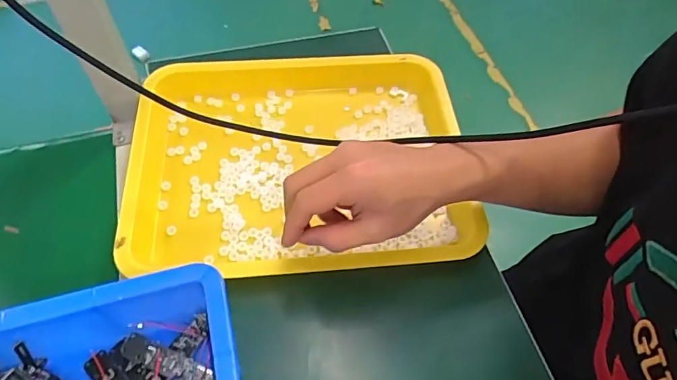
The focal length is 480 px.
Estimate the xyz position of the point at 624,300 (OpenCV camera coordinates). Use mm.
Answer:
(198, 76, 332)

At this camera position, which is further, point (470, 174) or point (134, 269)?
point (134, 269)

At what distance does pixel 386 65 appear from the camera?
0.550m

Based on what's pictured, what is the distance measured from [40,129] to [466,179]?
7.777 ft

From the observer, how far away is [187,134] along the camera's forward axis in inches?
20.22

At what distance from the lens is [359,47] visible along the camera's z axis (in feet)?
2.104

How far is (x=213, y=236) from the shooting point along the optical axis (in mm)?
448

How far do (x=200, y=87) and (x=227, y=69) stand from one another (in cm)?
3.6

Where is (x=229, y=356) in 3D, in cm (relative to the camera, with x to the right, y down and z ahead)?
(-7.3, 11.3, 32.3)

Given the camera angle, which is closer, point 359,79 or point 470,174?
point 470,174

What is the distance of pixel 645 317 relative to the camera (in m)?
0.307

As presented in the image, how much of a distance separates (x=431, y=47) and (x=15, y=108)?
181.2 centimetres

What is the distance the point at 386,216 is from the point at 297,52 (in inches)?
14.54

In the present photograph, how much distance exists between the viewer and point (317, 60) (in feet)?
1.792

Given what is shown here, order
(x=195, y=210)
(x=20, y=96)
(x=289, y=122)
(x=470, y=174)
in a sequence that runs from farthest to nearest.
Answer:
(x=20, y=96) > (x=289, y=122) > (x=195, y=210) > (x=470, y=174)

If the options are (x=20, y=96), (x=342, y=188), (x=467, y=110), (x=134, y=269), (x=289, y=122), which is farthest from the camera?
(x=20, y=96)

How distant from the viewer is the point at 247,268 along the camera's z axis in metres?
0.402

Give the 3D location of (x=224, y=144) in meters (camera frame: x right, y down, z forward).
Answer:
(-0.121, -0.048, 0.506)

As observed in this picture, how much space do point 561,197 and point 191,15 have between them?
68.99 inches

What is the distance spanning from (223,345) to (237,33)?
1796mm

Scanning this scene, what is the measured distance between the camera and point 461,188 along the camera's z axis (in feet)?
1.161

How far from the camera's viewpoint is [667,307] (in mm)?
284

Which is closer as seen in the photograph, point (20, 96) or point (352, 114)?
point (352, 114)
